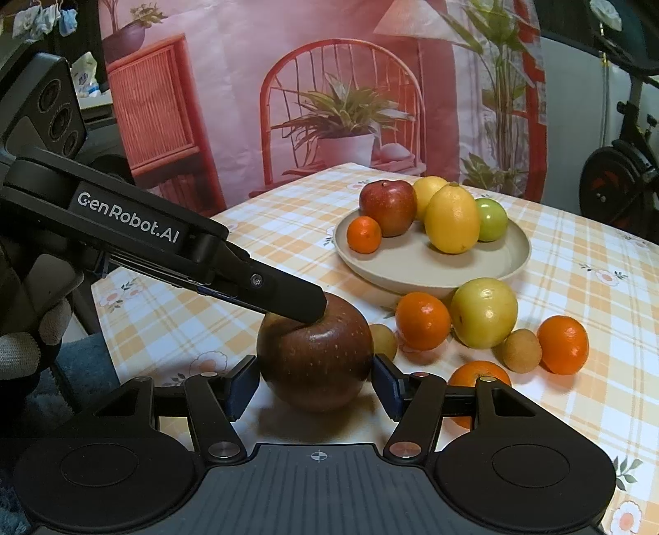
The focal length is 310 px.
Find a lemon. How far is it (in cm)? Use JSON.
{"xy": [452, 219], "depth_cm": 24.8}
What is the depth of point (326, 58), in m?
0.557
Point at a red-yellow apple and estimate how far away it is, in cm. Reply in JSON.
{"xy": [387, 201], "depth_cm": 28.6}
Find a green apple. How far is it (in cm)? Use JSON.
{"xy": [493, 214], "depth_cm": 26.7}
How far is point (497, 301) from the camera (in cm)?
16.5
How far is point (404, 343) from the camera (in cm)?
20.3
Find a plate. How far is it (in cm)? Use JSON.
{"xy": [406, 264], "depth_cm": 27.6}
